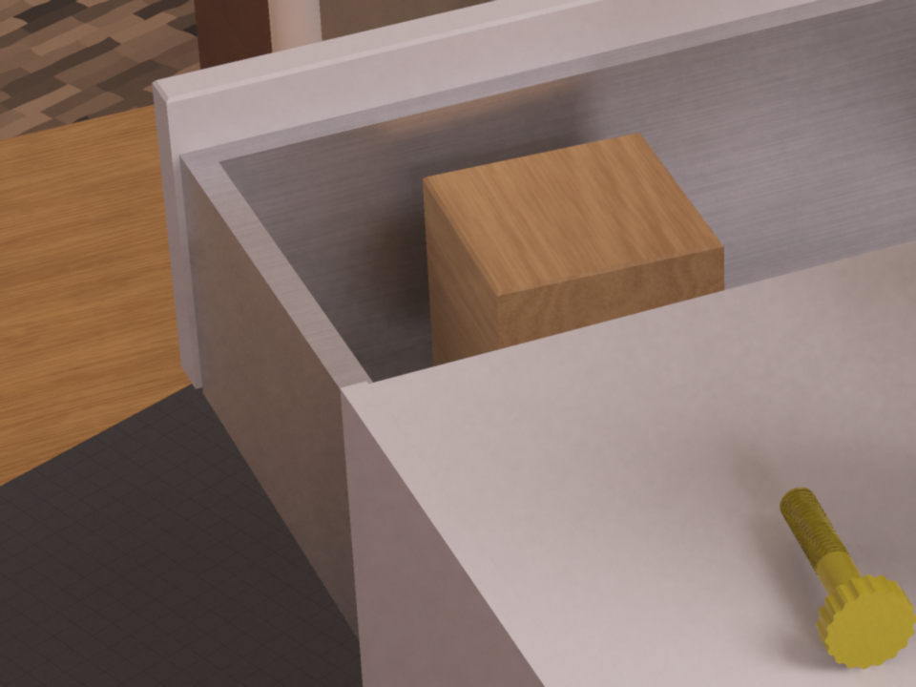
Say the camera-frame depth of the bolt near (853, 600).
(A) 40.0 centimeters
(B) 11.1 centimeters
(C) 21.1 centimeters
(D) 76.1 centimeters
D
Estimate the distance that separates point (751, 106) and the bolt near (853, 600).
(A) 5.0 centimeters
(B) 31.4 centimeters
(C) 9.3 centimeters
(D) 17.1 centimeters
B
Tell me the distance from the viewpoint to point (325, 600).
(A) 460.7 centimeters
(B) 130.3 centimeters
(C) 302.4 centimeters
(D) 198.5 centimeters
B
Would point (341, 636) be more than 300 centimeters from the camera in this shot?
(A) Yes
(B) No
B
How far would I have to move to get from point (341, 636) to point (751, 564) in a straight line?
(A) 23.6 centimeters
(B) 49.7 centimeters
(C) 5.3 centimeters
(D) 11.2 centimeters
B
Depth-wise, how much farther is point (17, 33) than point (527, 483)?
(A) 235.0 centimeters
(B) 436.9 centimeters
A
